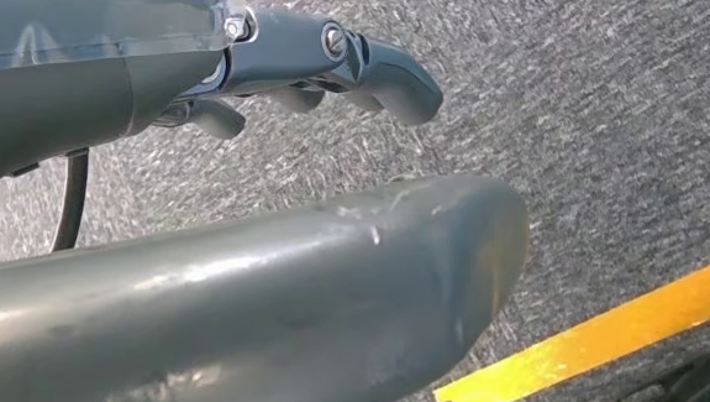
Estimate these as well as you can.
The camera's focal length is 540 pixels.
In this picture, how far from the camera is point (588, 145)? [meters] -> 0.533
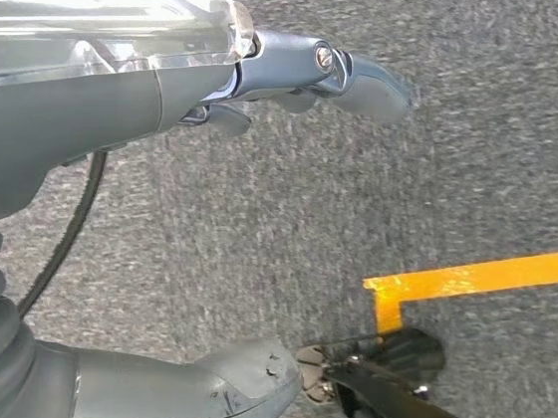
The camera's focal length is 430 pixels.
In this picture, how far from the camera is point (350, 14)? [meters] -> 0.623
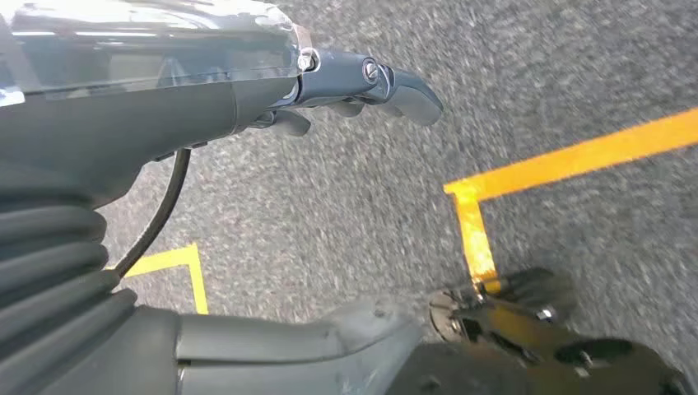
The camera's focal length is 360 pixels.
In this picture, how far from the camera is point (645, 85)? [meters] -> 0.453
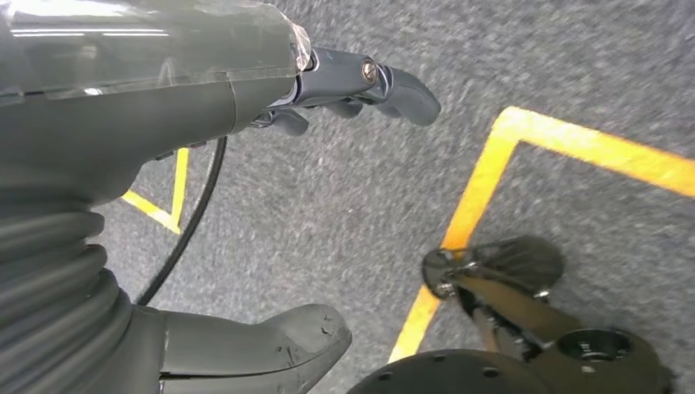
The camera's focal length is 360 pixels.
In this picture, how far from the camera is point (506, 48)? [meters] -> 0.500
